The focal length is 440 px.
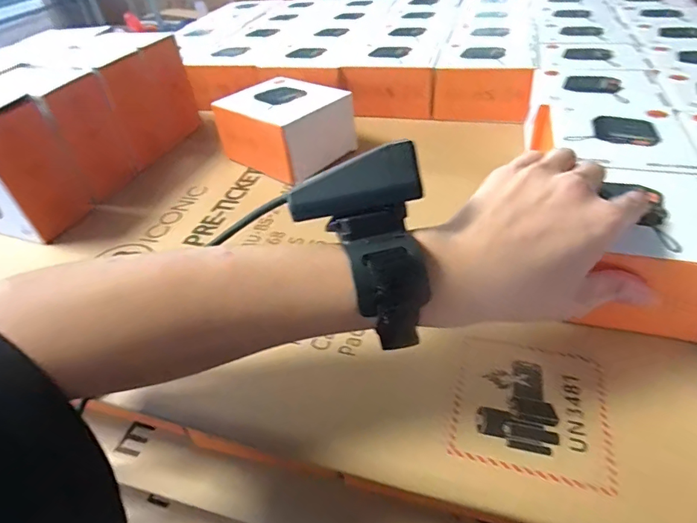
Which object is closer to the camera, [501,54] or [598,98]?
[598,98]

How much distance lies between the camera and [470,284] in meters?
0.219

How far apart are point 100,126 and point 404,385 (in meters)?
0.399

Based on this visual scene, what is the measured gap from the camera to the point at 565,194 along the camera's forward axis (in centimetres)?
22.1

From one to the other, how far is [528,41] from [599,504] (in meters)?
0.526

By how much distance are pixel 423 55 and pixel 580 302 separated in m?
0.405

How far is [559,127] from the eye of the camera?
36.6 centimetres

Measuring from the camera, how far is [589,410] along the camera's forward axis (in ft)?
0.814

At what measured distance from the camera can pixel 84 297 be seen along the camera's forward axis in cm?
19.6

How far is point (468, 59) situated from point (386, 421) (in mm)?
434

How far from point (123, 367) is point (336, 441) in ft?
0.393

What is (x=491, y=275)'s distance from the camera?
21.9 centimetres

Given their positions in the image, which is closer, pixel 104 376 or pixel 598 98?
pixel 104 376

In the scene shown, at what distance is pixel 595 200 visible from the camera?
21.9 centimetres

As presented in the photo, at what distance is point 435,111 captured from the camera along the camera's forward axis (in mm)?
529

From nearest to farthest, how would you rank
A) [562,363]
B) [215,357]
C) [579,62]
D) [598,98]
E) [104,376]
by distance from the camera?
[104,376] < [215,357] < [562,363] < [598,98] < [579,62]

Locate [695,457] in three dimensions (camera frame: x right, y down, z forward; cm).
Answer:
(17.5, 9.9, 22.3)

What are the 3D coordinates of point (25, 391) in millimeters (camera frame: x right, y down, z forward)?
(-132, 54, 181)

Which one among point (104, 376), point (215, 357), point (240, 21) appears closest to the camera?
point (104, 376)

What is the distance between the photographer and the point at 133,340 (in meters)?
0.196

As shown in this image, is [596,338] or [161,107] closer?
[596,338]

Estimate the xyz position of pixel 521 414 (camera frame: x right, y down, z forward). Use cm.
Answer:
(9.8, 8.6, 24.9)

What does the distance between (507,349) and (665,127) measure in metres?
0.235
